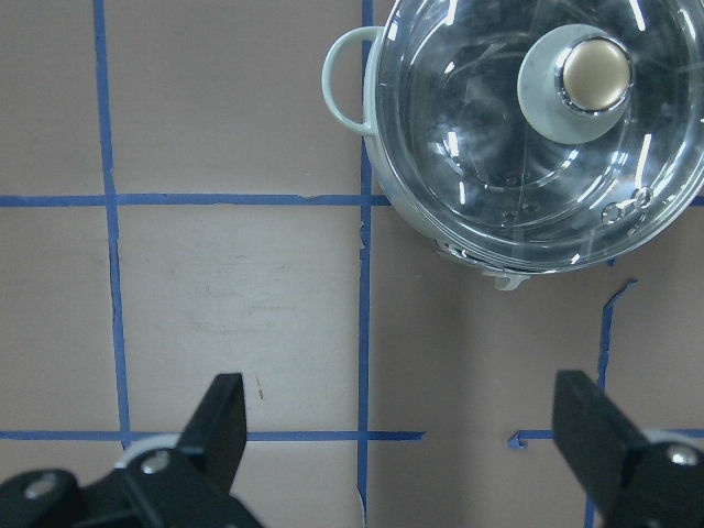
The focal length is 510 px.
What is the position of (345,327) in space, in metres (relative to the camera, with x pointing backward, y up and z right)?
(-0.496, -0.063, -0.011)

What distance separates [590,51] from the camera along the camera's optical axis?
0.892ft

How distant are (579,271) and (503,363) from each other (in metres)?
0.116

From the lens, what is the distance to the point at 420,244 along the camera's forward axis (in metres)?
0.491

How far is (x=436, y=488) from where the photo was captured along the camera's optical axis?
1.670 ft

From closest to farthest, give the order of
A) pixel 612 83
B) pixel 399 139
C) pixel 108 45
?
pixel 612 83 → pixel 399 139 → pixel 108 45

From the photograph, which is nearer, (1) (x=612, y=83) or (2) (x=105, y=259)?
(1) (x=612, y=83)

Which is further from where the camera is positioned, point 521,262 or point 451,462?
point 451,462

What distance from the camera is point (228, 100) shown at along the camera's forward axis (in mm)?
477

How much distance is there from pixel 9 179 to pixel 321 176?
0.295 meters

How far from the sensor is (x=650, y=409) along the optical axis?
1.662 ft

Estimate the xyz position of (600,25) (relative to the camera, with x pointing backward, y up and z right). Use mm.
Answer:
(-339, 158, 162)

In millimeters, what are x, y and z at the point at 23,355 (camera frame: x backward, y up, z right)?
(-493, -90, -324)

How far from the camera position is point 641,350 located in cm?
50.2

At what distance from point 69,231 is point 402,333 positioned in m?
0.333

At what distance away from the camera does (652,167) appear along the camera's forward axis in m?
0.346

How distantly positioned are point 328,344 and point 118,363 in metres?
0.205

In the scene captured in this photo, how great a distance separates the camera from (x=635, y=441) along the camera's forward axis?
0.351 feet

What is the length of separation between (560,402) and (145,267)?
43.5 cm

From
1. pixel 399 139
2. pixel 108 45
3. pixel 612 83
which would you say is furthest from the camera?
pixel 108 45

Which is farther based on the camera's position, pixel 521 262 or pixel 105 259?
pixel 105 259

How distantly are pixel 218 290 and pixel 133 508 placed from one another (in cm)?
40.5

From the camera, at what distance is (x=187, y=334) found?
49.4cm
